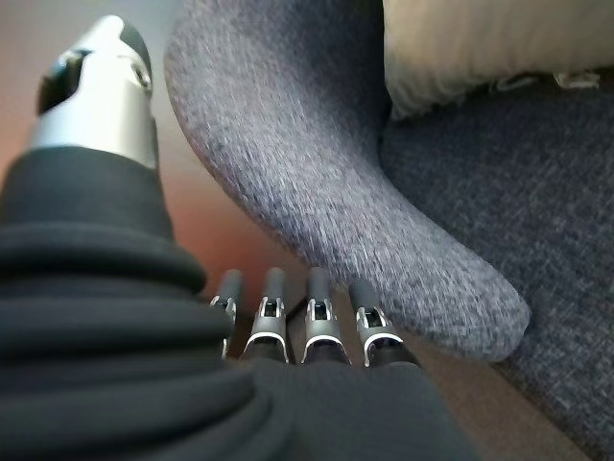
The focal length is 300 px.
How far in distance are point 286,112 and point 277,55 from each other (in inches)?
5.17

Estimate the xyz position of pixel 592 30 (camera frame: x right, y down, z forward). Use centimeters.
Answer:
(28.6, -17.0, 28.4)

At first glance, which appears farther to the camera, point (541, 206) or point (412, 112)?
point (412, 112)

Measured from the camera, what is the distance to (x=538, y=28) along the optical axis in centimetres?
30.3

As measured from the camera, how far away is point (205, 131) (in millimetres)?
320

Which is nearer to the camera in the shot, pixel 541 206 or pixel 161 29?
pixel 541 206

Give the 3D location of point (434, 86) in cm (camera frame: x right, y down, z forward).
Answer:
(19.9, -16.9, 41.1)

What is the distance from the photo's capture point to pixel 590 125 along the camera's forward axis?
308 mm

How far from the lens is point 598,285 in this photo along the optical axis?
25.7 centimetres

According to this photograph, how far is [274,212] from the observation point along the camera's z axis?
25.7 cm

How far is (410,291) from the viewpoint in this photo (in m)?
0.236

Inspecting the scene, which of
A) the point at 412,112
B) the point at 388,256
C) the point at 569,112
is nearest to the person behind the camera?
the point at 388,256

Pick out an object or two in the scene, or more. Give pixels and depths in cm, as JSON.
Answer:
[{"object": "cushion", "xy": [480, 38], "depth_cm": 34.0}]

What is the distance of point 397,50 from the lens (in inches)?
15.92

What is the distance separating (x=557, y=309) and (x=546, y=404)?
0.080m

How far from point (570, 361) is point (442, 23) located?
35.8 cm

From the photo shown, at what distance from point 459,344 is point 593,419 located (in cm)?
10.8

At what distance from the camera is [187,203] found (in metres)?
0.767
